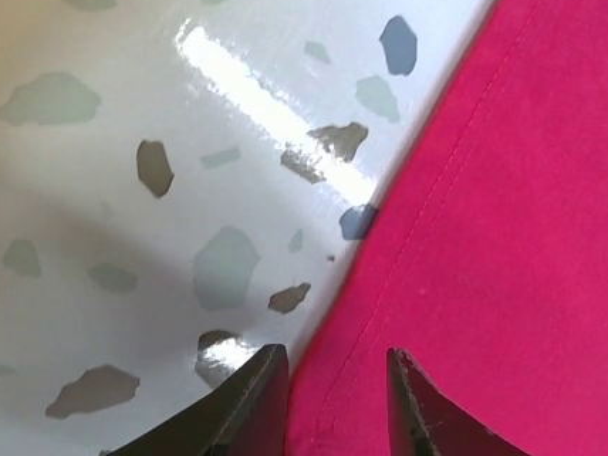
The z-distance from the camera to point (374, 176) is 165 mm.
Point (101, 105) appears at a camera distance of 134 mm.
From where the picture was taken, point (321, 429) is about 177 mm away.
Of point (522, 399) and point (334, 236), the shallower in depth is point (334, 236).
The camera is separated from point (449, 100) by 167 mm.
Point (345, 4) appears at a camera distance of 150 mm.
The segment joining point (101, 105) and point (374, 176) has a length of 75 mm.
